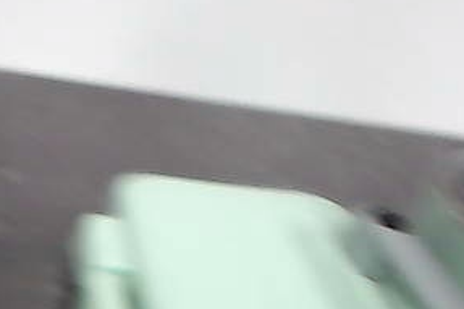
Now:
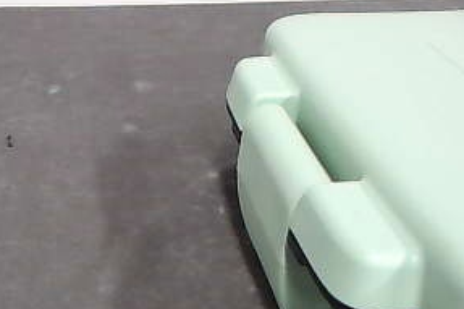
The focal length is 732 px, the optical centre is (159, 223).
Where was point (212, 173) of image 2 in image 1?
[58, 288]
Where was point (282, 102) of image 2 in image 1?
[118, 272]
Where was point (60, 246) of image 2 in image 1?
out of view
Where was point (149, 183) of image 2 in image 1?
[2, 292]
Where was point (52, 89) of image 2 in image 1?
out of view
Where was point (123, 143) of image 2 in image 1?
out of view
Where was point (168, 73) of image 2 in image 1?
[38, 165]
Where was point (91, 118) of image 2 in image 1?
out of view
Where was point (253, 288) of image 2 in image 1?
out of view
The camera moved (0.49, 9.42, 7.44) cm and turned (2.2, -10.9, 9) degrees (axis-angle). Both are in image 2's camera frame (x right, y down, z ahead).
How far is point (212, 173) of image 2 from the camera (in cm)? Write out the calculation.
Match in image 1: (58, 288)
Lens distortion: small
With the camera's turn undone = (58, 288) rotated by (-2.2, 10.9, -9) degrees = (211, 320)
Disparity in y = 320 − 173 = 147 px
Pixels from centre = 320 − 223 = 97 px
Depth = (focal length × move down − pixels from centre × move ahead) ÷ disparity = (732 × 9.42 − 97 × 7.44) ÷ 147 = (6895.44 − 721.68) ÷ 147 = 6173.76 ÷ 147 = 42.0 cm
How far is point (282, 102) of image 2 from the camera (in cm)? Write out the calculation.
Match in image 1: (118, 272)
Lens distortion: small
With the camera's turn undone = (118, 272) rotated by (-2.2, 10.9, -9) degrees = (268, 296)
Disparity in y = 296 − 102 = 194 px
Pixels from centre = 296 − 223 = 73 px
Depth = (focal length × move down − pixels from centre × move ahead) ÷ disparity = (732 × 9.42 − 73 × 7.44) ÷ 194 = (6895.44 − 543.12) ÷ 194 = 6352.32 ÷ 194 = 32.7 cm
